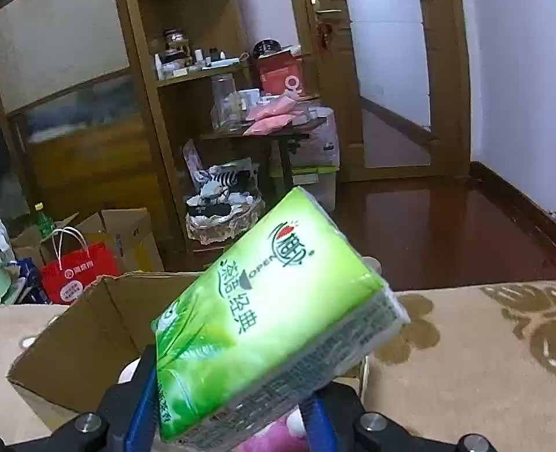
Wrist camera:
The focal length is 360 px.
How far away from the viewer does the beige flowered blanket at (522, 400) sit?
227 millimeters
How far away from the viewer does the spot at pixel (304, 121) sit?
1120 millimeters
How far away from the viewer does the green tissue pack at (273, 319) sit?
84 millimeters
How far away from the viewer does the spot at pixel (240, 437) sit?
91 millimeters
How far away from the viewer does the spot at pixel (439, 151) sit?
1855 millimeters
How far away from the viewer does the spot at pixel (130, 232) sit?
1128 millimeters
